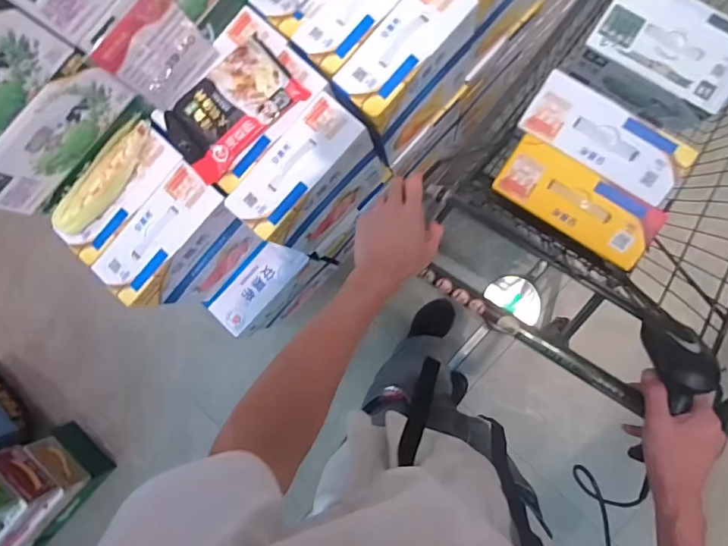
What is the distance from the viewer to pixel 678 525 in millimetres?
484

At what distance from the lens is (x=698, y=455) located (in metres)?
0.519

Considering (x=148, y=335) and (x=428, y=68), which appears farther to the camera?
(x=148, y=335)

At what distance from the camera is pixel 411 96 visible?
0.928 metres

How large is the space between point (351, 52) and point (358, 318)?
572 millimetres

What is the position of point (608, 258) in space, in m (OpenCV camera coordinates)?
(0.426, -0.025, 0.823)

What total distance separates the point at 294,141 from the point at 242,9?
283mm

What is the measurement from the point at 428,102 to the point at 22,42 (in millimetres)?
731

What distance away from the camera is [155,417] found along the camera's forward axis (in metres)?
1.932

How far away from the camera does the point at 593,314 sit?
1390 millimetres

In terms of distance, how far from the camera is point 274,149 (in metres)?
0.883

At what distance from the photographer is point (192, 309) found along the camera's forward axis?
184.2 cm

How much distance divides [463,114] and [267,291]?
756mm

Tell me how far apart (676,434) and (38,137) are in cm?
97.9

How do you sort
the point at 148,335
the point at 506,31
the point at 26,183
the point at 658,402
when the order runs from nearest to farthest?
the point at 658,402
the point at 26,183
the point at 506,31
the point at 148,335

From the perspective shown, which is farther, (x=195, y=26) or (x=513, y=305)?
(x=513, y=305)

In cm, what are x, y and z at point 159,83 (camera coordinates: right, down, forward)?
(-35.8, -33.3, 84.5)

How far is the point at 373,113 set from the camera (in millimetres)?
869

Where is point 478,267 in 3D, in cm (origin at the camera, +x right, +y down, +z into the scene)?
(38.1, -1.8, 157.6)

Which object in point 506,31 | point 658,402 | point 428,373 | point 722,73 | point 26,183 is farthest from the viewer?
point 506,31

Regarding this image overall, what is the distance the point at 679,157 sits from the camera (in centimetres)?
78.4

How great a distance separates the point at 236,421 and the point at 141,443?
1.810 metres

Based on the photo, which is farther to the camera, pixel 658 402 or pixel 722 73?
pixel 722 73
